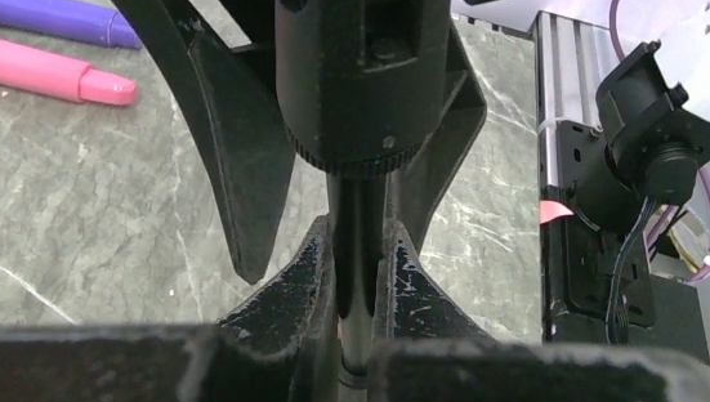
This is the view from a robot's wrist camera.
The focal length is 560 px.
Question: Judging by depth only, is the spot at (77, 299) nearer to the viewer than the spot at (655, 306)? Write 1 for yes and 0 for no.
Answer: 1

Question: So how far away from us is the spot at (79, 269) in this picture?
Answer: ~36.7 centimetres.

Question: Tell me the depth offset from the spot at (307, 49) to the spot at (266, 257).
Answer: ~15.0 centimetres.

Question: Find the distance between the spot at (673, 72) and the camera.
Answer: ~33.4 centimetres.

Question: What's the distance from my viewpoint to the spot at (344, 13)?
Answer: ~7.1 centimetres.

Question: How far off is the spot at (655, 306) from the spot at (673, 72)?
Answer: ~18.2 centimetres.

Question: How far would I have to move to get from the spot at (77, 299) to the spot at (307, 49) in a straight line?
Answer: ~33.2 centimetres.

